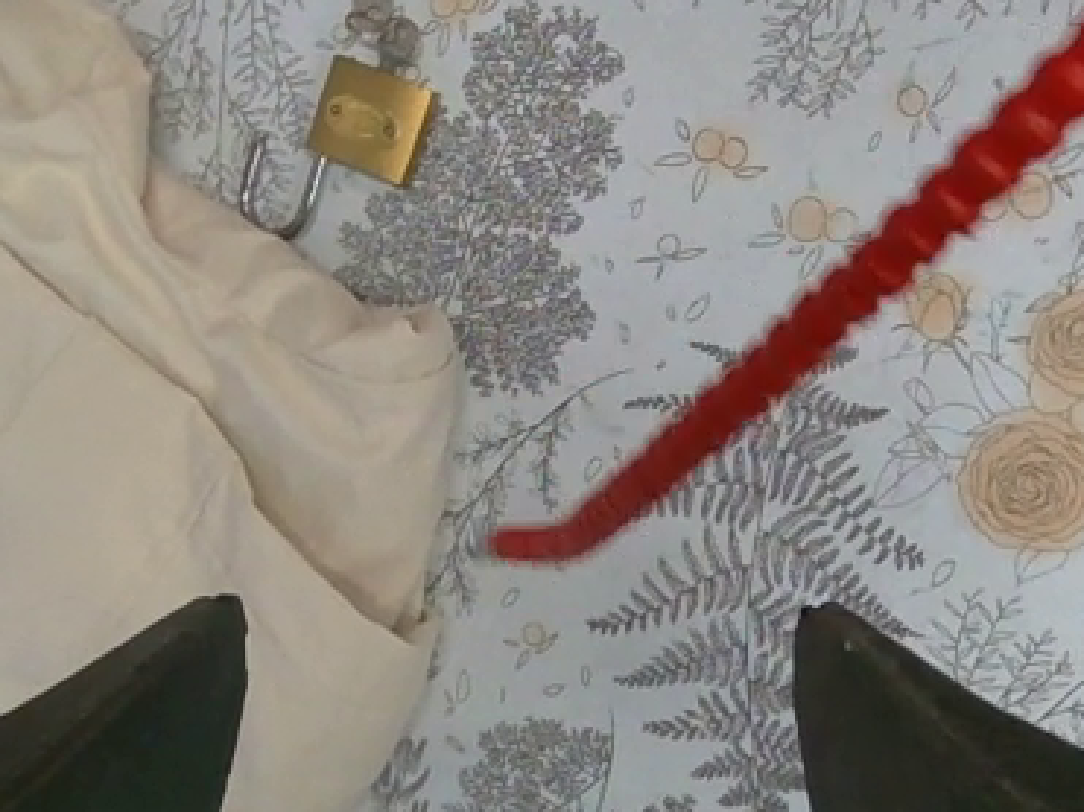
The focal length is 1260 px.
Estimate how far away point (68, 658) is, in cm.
41.5
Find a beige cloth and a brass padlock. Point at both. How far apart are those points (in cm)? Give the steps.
Beige cloth: at (45, 416), depth ≈ 39.4 cm
Brass padlock: at (372, 109), depth ≈ 39.2 cm
Offset in the image plane ≈ 14.1 cm
Depth offset = 39.4 - 39.2 = 0.2 cm
Total distance = √(offset in the image plane² + depth offset²) = √(14.1² + 0.2²) = 14.1 cm
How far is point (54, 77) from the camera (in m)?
0.393
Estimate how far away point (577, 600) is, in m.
0.404
